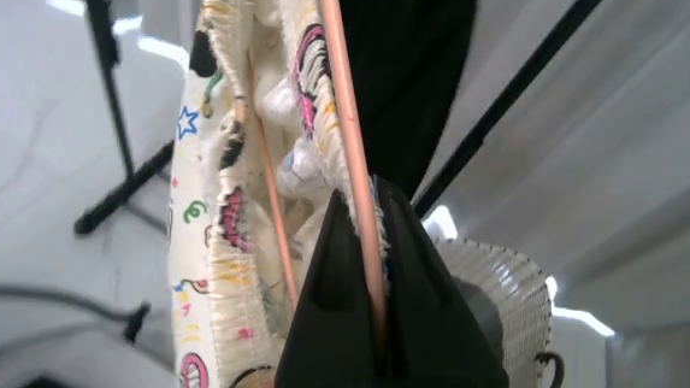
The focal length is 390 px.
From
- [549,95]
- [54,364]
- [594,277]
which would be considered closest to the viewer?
[54,364]

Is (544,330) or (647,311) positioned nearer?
(544,330)

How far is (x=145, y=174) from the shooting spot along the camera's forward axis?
1.14 m

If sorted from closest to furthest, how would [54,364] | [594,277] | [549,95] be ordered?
[54,364] < [549,95] < [594,277]

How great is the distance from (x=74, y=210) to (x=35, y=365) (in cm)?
53.2

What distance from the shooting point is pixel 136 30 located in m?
1.41

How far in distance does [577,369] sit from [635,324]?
27.1 cm

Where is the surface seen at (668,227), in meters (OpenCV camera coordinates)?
(0.833, 0.085, 1.007)

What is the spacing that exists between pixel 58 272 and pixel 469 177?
113.3 centimetres

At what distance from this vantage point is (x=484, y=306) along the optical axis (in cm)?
95.0

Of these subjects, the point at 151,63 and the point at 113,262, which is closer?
the point at 113,262

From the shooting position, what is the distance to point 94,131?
1.19 meters

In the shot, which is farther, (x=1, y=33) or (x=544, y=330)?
(x=1, y=33)

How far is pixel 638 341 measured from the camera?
1302 millimetres

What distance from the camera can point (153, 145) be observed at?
4.063 feet

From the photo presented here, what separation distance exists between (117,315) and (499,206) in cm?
108.4

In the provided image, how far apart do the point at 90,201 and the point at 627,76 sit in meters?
1.35

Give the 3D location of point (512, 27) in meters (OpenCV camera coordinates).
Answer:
(0.349, -0.349, 0.819)

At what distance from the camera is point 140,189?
3.737 ft

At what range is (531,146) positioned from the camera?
982mm

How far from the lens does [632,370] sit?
1.26 metres

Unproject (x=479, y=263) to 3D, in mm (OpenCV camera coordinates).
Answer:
(300, 155, 870)

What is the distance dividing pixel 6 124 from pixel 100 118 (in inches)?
9.85
